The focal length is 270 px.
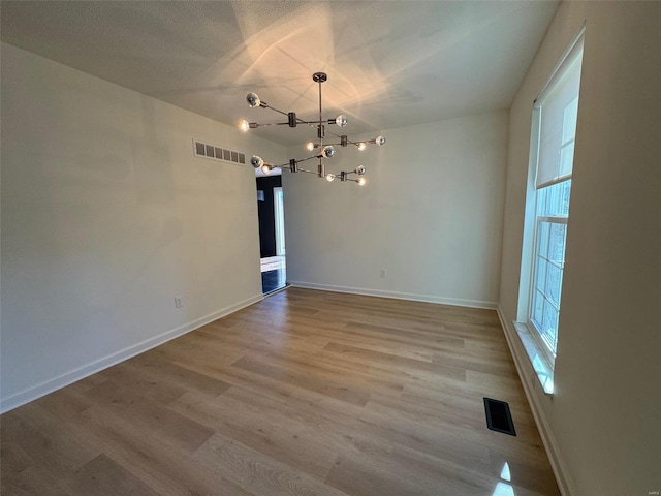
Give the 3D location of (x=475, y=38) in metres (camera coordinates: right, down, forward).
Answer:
(1.01, -1.46, 1.86)

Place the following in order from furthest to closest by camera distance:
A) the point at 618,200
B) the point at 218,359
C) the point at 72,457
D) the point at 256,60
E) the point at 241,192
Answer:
the point at 241,192 → the point at 218,359 → the point at 256,60 → the point at 72,457 → the point at 618,200

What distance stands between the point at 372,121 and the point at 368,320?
8.53ft

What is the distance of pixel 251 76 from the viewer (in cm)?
231

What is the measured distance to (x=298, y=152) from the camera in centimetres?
470

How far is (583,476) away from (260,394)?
184cm

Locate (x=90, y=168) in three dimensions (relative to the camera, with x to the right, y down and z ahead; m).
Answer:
(-2.06, -0.68, 2.28)

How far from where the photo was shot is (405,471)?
1.40 m

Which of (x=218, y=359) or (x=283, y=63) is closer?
(x=283, y=63)

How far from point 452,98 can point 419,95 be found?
40 centimetres

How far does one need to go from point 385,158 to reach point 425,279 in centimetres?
189

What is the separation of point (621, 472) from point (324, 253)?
402 centimetres

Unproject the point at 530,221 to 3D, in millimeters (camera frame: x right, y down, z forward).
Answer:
(1698, -224, 2266)

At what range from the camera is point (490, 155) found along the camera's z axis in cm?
340

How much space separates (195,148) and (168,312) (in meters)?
1.91

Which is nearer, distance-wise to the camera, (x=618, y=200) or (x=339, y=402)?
(x=618, y=200)

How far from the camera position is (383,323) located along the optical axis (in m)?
3.24

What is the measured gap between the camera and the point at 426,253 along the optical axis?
12.8ft

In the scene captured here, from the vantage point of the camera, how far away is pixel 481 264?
360 cm

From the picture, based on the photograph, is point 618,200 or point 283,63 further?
point 283,63

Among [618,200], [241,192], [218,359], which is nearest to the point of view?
[618,200]

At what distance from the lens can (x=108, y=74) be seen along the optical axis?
7.43 feet

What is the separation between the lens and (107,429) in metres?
1.72
